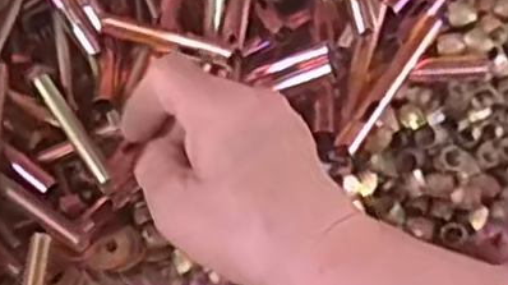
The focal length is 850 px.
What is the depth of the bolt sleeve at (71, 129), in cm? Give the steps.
Opposite edges: (35, 72), (108, 183)
Physical size ≈ 6.4 cm
Size in the image = sqrt((108 - 35)^2 + (183 - 72)^2) = 133 px
Depth = focal length * physical size / size in the image = 850 * 6.4 / 133 = 40.9 cm
